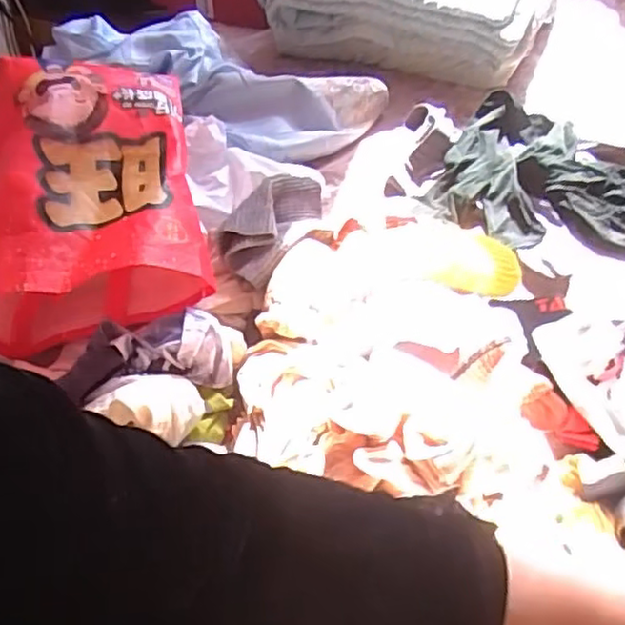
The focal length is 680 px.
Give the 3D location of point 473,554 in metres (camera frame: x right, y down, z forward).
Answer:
(0.082, 0.125, 0.364)

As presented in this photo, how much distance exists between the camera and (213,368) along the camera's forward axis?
25.76 inches

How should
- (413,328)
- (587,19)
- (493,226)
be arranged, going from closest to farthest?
(413,328) → (493,226) → (587,19)

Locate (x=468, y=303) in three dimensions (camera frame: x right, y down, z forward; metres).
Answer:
(0.154, -0.011, 0.690)

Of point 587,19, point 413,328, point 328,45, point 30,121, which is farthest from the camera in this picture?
point 587,19

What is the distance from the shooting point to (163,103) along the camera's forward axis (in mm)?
764

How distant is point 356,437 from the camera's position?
51.6cm

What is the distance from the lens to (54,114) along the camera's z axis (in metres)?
0.724

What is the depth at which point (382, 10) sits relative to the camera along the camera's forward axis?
1095 millimetres

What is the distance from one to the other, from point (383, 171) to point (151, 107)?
357 millimetres

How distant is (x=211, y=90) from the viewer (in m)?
1.019

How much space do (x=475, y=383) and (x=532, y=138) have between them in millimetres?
504

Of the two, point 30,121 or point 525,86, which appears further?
point 525,86

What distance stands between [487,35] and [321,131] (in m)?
0.312

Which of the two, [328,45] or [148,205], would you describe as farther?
[328,45]

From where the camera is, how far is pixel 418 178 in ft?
3.149

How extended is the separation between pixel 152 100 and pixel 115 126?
0.174 feet

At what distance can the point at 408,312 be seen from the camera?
658mm

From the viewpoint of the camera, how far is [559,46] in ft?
4.118

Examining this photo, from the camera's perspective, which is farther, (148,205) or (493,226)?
(493,226)

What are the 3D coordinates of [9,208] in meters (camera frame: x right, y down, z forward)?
(-0.315, -0.109, 0.676)

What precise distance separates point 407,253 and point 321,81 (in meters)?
0.487

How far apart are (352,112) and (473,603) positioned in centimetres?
83.3
